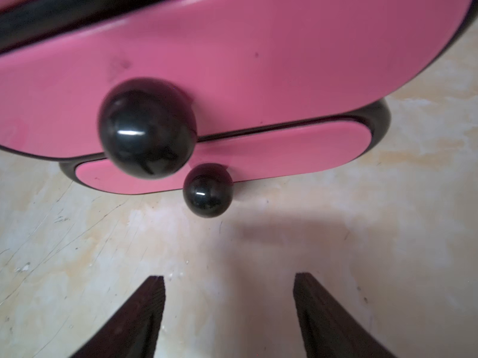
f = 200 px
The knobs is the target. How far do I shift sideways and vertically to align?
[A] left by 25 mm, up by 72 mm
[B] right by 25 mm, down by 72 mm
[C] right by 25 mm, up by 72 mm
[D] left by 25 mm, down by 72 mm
A
